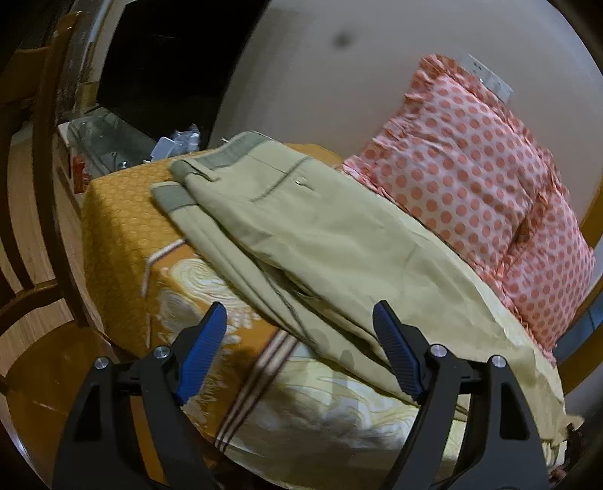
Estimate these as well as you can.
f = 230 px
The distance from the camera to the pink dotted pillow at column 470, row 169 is forty-one centimetres.
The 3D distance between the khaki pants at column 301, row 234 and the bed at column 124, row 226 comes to fifteen centimetres.
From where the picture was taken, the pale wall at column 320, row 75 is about fifty-six centimetres away.
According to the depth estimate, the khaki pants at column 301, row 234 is nineteen centimetres from the camera.
